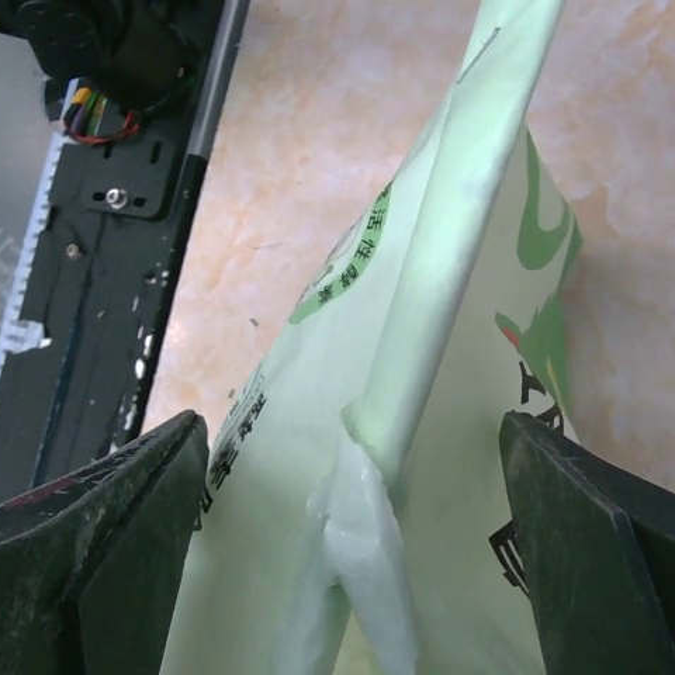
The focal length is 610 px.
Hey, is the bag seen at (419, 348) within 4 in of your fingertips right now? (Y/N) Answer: Y
